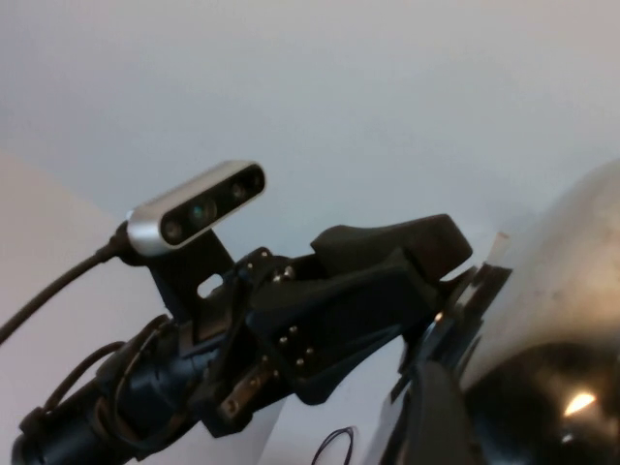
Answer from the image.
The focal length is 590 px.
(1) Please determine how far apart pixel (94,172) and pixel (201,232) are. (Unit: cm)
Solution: 97.8 cm
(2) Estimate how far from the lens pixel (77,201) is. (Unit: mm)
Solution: 1103 mm
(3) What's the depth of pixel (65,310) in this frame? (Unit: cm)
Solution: 100.2 cm
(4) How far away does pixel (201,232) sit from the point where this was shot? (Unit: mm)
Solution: 294 mm
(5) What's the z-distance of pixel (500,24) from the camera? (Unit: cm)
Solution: 58.4 cm
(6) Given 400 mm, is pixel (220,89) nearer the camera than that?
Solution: No
